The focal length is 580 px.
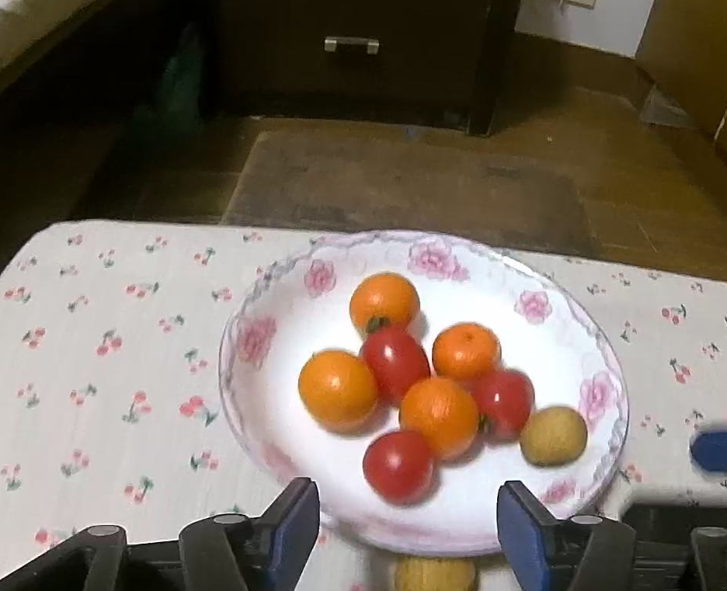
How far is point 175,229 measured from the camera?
35.4 centimetres

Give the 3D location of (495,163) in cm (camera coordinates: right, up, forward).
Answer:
(11.1, 11.5, 48.2)

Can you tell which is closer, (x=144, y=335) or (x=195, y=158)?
(x=144, y=335)

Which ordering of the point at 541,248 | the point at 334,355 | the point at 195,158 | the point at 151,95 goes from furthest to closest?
the point at 195,158
the point at 151,95
the point at 541,248
the point at 334,355

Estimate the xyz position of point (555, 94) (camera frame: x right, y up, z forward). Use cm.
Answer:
(45.6, 50.1, 130.6)

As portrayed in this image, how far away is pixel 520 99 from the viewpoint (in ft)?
4.070

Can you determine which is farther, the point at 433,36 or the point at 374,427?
the point at 433,36

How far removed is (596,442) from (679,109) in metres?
1.192

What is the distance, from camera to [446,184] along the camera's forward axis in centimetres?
44.8

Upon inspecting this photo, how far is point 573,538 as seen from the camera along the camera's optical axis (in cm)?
10.0

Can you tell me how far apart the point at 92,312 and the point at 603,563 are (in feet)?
0.956

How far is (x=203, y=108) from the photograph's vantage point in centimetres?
99.3

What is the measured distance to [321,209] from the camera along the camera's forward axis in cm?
40.9

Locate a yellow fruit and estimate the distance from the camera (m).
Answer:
(435, 584), 0.186 m

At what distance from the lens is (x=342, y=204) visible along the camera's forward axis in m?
0.413

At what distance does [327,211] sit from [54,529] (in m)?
0.275

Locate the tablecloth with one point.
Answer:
(64, 380)

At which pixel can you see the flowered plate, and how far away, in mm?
(600, 396), 254 mm

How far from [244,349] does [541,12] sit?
1319 mm

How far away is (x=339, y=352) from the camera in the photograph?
0.248 meters
